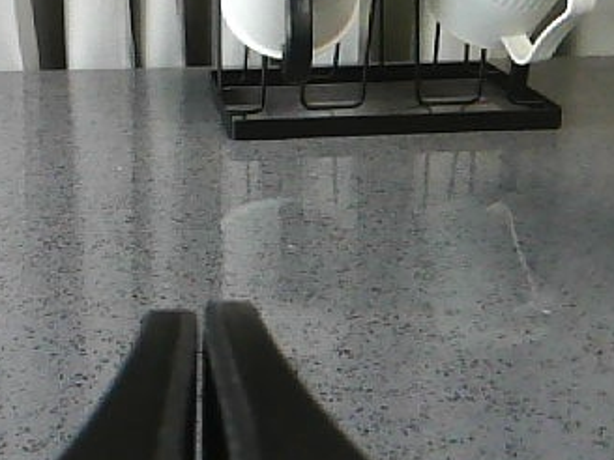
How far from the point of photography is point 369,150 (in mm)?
588

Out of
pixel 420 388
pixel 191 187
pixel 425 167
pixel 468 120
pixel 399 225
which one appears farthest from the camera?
pixel 468 120

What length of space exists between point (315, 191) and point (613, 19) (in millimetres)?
428

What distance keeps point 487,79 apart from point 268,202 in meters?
0.296

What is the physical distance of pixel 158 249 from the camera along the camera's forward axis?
0.452m

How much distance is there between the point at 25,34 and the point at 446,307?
489 mm

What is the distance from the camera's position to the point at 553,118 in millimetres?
634

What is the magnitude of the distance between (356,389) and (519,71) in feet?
1.377

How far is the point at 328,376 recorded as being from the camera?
1.180 ft

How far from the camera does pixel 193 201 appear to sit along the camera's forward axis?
1.670ft

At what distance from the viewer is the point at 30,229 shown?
1.534ft

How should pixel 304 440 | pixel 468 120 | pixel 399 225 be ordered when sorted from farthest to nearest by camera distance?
pixel 468 120 > pixel 399 225 > pixel 304 440

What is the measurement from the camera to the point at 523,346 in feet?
1.265

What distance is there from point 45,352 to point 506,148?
34.3cm

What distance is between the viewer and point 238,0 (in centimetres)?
56.5

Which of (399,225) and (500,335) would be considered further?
(399,225)

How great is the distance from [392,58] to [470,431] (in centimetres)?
47.5

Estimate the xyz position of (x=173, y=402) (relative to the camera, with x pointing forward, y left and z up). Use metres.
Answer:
(0.090, 0.013, -0.017)

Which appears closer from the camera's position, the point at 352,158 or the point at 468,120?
the point at 352,158

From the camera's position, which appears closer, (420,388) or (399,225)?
(420,388)

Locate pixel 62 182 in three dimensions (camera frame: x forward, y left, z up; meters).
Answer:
(0.526, 0.143, 0.027)

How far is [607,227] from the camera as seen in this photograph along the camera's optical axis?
1.629ft

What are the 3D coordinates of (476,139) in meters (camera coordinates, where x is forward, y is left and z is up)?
(0.615, -0.111, 0.060)
